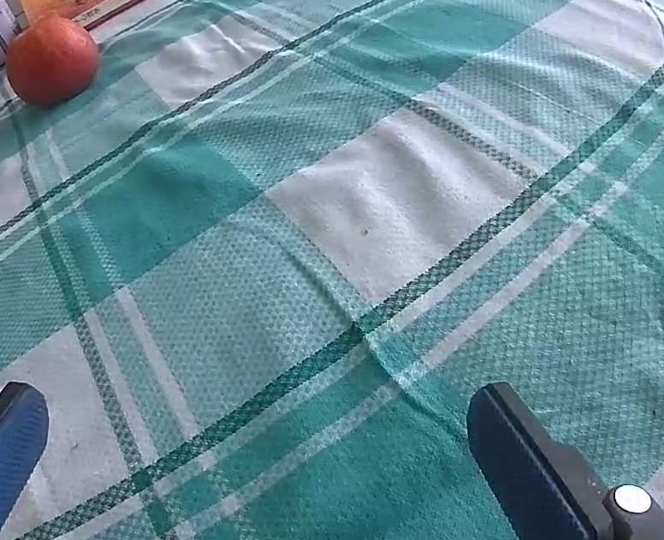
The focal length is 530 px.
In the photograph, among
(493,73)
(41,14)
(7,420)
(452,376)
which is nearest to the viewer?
(7,420)

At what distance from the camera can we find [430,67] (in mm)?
245

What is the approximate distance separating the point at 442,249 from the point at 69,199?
0.187 m

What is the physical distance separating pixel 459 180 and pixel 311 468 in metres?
0.117

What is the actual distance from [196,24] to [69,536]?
12.91 inches

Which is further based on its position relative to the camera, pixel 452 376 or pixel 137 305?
pixel 137 305

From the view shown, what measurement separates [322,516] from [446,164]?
0.136 m

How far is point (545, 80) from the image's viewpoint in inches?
8.71

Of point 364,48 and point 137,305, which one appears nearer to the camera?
point 137,305

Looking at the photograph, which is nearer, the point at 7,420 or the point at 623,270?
the point at 7,420

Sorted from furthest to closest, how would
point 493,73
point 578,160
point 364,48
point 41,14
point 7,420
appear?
point 41,14
point 364,48
point 493,73
point 578,160
point 7,420

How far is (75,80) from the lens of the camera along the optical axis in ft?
1.012

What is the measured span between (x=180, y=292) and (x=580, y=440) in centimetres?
14.5

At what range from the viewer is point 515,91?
0.221 metres

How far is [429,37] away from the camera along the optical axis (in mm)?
263

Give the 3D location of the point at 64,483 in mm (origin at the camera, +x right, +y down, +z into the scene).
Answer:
(-86, 73, 148)

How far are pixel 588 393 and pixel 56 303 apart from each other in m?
0.201

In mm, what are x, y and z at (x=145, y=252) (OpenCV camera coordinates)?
(-76, -7, 208)

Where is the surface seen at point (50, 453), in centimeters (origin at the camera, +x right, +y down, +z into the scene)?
(-9.5, 6.6, 15.6)

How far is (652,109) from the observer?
0.644ft

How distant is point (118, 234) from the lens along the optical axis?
0.721 ft

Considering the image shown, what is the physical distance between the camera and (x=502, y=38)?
25.0 centimetres

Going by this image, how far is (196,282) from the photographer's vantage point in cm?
19.2
